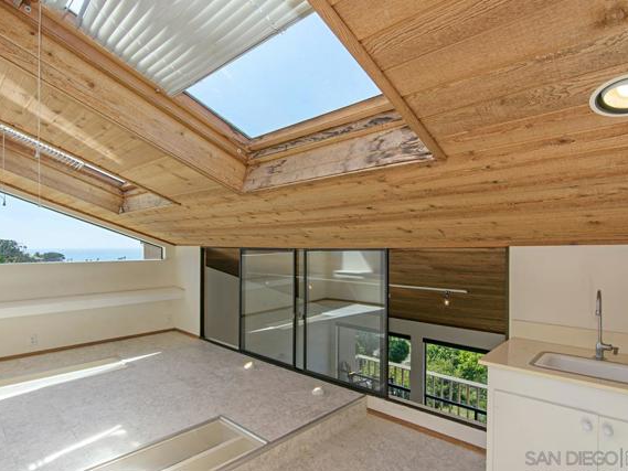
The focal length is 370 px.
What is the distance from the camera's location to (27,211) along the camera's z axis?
4633 millimetres

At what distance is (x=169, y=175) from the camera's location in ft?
9.86

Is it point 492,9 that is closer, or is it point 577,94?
point 492,9

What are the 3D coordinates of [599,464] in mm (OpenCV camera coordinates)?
(1445, 1160, 1857)

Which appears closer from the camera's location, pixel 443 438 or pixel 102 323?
pixel 443 438

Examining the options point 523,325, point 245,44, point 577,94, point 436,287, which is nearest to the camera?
point 577,94

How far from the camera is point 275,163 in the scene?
2.61m

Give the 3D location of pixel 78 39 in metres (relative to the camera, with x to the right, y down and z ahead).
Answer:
(-1.18, -0.99, 1.85)

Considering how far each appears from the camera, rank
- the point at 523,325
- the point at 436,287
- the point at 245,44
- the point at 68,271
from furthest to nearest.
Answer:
the point at 68,271
the point at 436,287
the point at 523,325
the point at 245,44

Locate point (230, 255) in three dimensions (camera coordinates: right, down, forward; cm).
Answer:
(-122, 29, 533)

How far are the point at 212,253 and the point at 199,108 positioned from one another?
357 centimetres

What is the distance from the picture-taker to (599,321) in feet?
7.24

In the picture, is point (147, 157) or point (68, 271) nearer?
point (147, 157)

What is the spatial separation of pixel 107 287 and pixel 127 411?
9.20 feet

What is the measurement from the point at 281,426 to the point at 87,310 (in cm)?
383

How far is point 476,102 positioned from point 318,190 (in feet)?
4.18

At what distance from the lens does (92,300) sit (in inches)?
196

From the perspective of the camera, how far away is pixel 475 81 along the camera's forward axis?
51.9 inches

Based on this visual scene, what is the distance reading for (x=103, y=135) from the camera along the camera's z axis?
2.59 m

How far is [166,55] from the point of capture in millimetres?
1810

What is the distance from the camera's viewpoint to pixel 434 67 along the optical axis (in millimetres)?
1298

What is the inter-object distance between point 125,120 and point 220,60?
838 mm

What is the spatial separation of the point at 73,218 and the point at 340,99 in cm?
466
